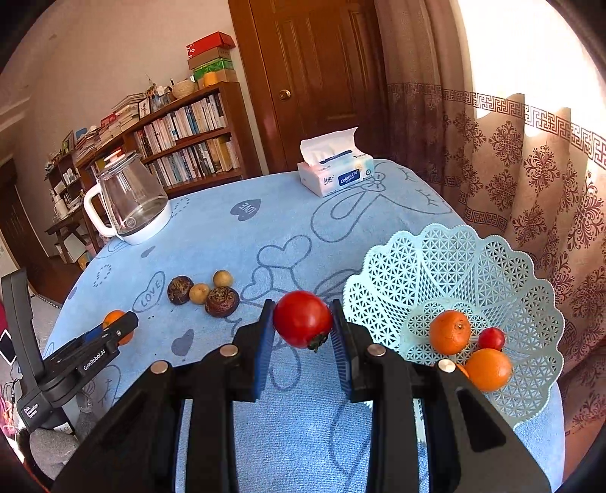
Is the pale blue lattice basket near 413,278 at a larger or smaller distance from the camera than the small red tomato near 302,317? Say farther or closer.
Options: farther | closer
Answer: farther
Which side of the image would the small red tomato near 302,317 move toward on its way to the pale blue lattice basket near 413,278, the left or the right?
Options: right | left
Answer: right
Is the small red tomato near 302,317 less wide than 0.5 in?
Options: Yes | No
Answer: No
